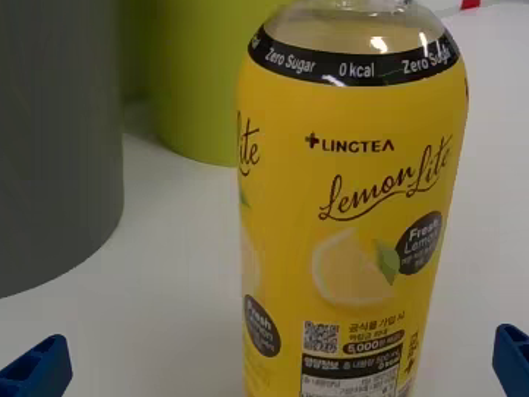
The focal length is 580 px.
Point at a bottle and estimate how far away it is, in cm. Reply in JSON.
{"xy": [350, 126], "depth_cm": 13.1}
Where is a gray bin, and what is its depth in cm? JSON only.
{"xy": [31, 161], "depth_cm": 27.6}
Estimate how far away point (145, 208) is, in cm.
37.5
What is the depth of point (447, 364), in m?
0.268
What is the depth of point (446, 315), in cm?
29.4
